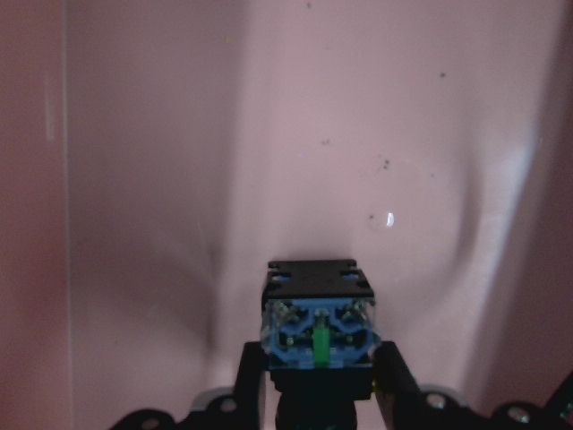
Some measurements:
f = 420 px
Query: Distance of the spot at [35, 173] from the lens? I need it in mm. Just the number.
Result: 125
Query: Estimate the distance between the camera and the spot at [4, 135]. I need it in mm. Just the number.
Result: 109
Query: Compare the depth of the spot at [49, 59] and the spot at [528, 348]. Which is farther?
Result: spot at [528, 348]
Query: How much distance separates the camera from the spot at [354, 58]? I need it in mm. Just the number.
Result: 133
